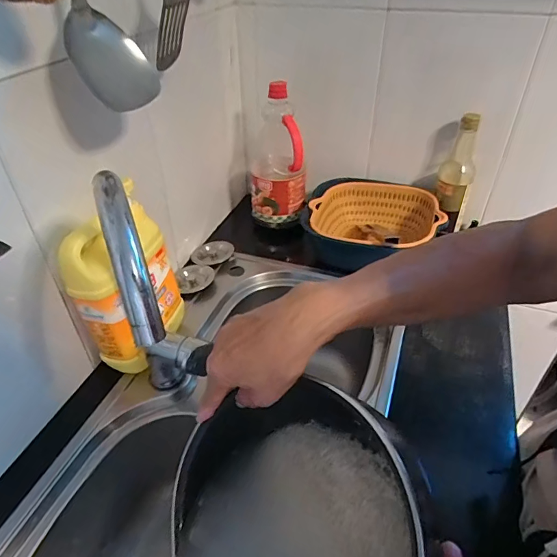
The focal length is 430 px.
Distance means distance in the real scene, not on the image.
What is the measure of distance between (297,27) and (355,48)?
0.445ft

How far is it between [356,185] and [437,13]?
1.094 ft

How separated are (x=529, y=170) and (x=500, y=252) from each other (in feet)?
2.174

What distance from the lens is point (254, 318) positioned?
349 mm

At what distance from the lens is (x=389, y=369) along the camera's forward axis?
0.611m

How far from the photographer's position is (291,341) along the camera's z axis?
32.4 cm

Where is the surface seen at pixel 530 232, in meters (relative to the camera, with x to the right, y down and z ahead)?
(0.211, -0.039, 0.358)

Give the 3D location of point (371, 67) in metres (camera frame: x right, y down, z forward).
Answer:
(0.219, -0.496, 1.002)

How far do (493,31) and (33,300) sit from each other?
87.4 centimetres

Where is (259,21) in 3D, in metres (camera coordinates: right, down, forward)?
(-0.041, -0.559, 0.928)

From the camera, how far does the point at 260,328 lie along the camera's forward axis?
337 mm

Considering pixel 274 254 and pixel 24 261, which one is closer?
pixel 24 261

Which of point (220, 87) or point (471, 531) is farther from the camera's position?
point (220, 87)

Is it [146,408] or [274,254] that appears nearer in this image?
[146,408]

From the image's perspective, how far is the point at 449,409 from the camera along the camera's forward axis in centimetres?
56.7

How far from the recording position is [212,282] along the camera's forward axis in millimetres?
820

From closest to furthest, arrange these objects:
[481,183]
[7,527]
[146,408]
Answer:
[7,527] → [146,408] → [481,183]

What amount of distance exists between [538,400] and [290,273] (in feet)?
3.037

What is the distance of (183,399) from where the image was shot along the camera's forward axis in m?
0.636

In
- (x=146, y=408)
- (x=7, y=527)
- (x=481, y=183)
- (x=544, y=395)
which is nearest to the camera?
(x=7, y=527)

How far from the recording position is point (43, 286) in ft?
1.734

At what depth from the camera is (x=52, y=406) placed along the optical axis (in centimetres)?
57.6
